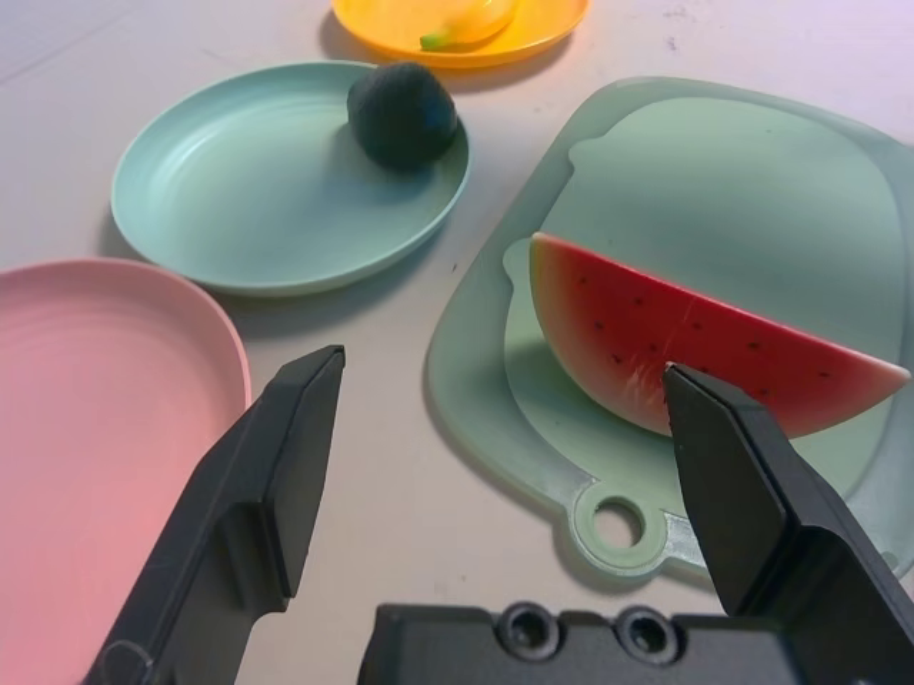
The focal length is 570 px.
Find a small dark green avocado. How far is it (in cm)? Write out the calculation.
Pixel: (404, 122)
Endpoints: (371, 73), (432, 160)
Size in pixels = sqrt((432 - 371)^2 + (160 - 73)^2) = 106 px
True size ≈ 5.9 cm
Distance from the camera = focal length * true size / size in pixels = 570 * 5.9 / 106 = 31.7 cm
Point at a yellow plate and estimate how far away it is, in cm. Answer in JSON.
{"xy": [386, 24], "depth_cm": 45.5}
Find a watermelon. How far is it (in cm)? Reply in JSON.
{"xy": [614, 321], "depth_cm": 21.1}
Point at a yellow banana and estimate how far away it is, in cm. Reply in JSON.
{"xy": [480, 24], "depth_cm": 43.7}
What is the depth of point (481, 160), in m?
0.358
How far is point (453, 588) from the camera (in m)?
0.204
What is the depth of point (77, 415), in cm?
24.8
